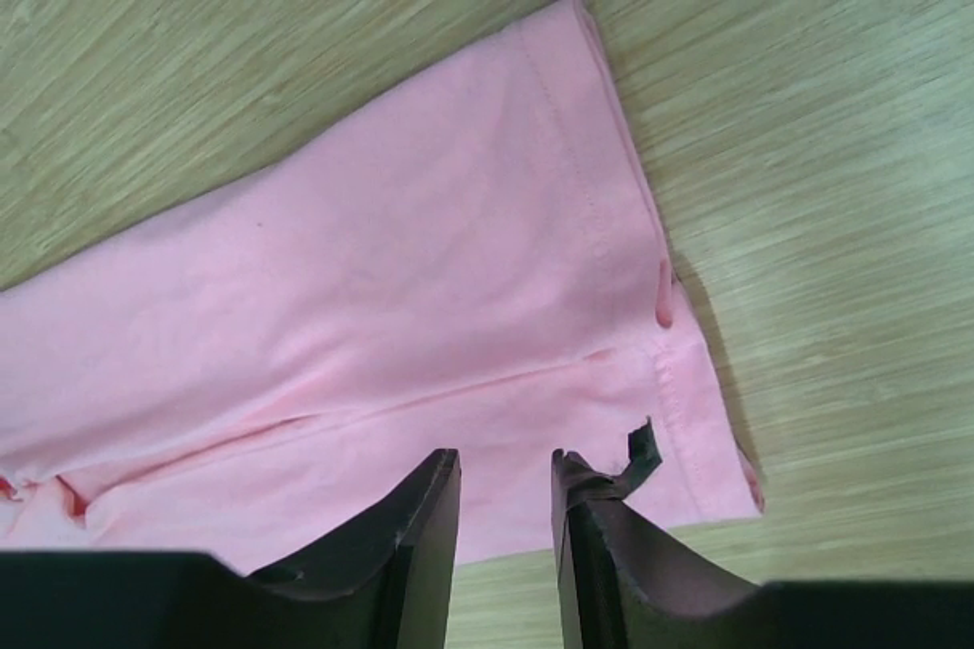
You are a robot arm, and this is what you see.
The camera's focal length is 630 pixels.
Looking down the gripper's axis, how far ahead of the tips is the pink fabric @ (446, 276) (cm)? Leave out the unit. 10.2
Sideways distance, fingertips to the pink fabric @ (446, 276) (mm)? left: 24
